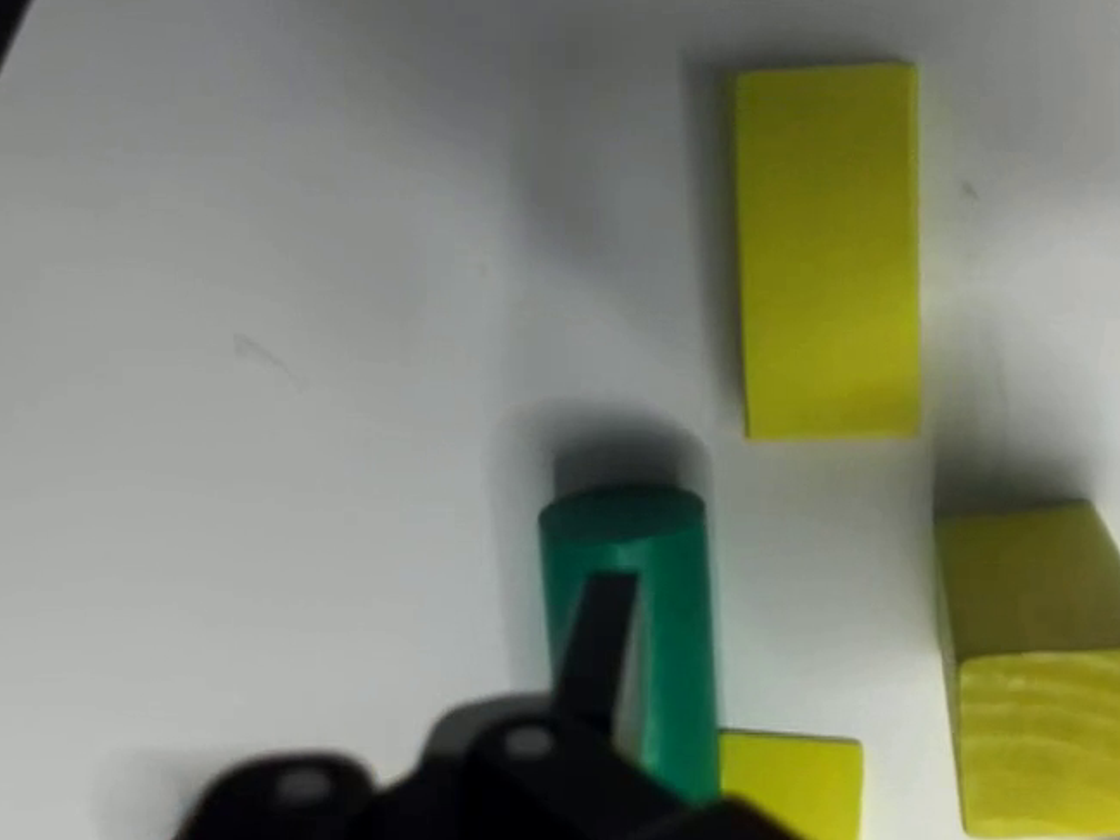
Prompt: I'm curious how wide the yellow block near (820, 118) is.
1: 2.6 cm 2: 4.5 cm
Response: 1

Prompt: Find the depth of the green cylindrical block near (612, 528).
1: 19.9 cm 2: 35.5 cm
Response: 1

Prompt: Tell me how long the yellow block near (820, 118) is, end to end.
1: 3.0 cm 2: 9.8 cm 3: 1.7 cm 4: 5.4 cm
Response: 4

